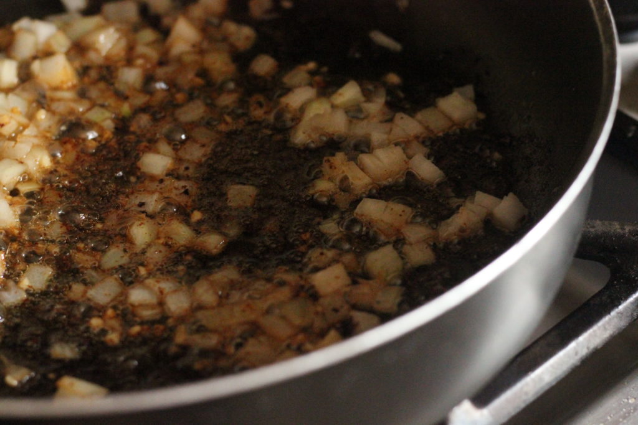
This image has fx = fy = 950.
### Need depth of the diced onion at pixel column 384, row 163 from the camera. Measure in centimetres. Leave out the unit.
23.1

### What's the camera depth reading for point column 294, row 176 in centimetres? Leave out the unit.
23.4

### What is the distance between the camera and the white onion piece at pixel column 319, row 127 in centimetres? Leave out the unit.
24.2

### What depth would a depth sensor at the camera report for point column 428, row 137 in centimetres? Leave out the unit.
24.1

